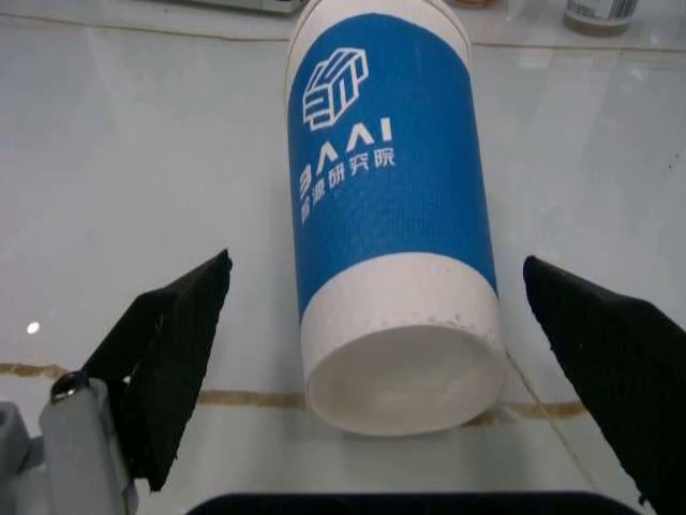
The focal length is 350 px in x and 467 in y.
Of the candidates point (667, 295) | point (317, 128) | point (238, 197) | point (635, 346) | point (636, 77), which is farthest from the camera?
point (636, 77)

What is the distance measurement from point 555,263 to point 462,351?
94 millimetres

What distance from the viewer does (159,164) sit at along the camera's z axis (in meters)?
0.21

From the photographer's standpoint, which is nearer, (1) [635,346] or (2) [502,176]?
(1) [635,346]

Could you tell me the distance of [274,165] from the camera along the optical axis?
0.21 metres

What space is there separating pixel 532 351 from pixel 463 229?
0.212 ft

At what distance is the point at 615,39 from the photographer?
0.29 m

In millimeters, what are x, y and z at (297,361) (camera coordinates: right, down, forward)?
(-16, 31, 134)

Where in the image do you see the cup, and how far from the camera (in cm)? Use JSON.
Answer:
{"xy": [391, 204], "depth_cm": 9.0}

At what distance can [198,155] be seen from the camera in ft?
0.72

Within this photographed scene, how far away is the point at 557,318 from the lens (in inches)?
3.97

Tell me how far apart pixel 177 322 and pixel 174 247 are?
0.10 m

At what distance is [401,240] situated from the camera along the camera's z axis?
8.8 cm

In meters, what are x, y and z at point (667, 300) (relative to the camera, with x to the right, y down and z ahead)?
(0.136, 0.014, 0.141)

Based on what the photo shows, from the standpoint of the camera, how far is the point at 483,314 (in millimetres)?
89

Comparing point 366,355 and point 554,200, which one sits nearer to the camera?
point 366,355

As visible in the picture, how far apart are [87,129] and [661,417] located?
317mm

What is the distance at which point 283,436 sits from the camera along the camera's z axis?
11.8cm
